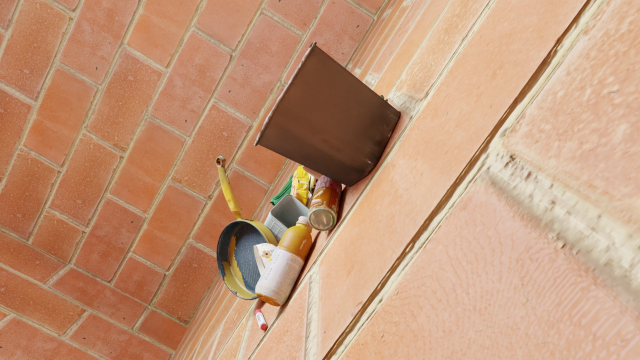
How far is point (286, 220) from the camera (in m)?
1.109
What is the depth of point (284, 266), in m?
0.905
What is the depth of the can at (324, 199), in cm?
93.5
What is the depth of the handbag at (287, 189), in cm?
135.4
